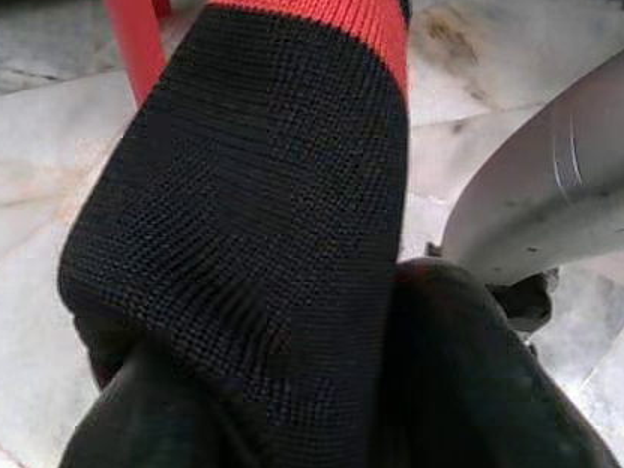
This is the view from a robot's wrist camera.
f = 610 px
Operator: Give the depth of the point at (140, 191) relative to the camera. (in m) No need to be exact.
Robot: 0.07
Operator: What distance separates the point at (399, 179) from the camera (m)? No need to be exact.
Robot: 0.08
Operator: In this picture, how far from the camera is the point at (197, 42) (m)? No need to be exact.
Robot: 0.08
